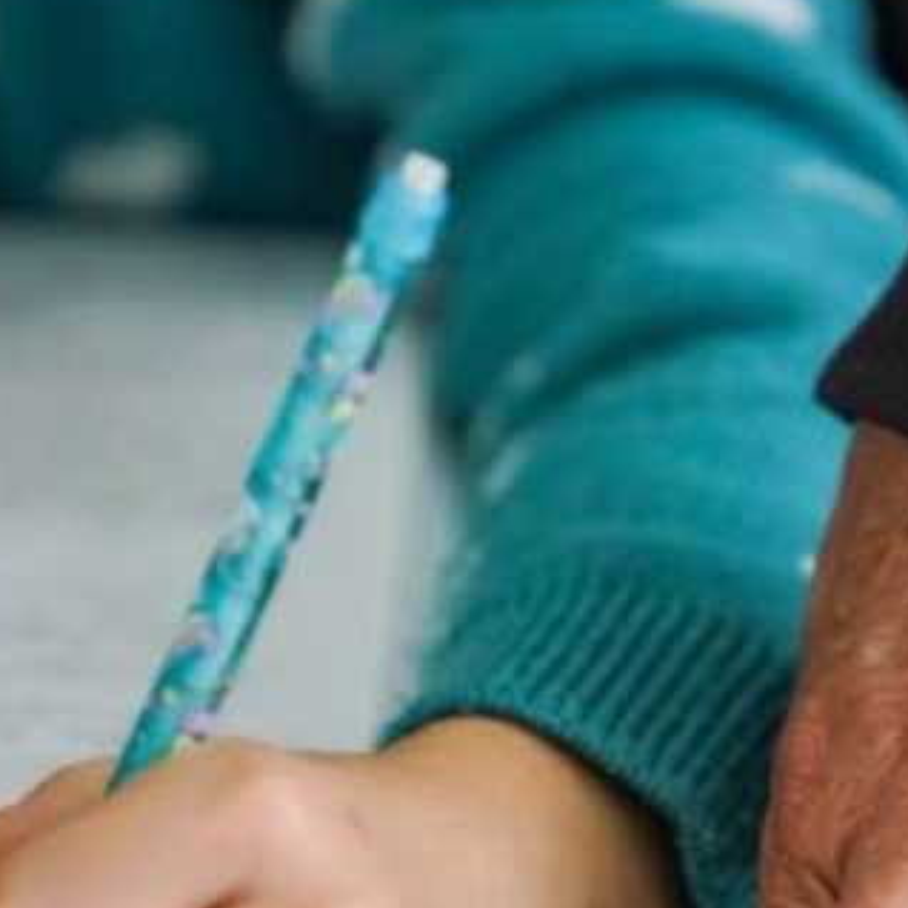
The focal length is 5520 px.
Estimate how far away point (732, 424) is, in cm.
92.3
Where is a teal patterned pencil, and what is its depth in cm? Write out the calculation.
Pixel: (289, 461)
Endpoints: (118, 786), (432, 158)
Size in the image = sqrt((432 - 118)^2 + (786 - 158)^2) = 702 px
Real size ≈ 9.7 cm
Distance from the camera = focal length * real size / size in the image = 5520 * 9.7 / 702 = 76.3 cm
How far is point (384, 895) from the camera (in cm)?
73.3
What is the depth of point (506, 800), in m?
0.783
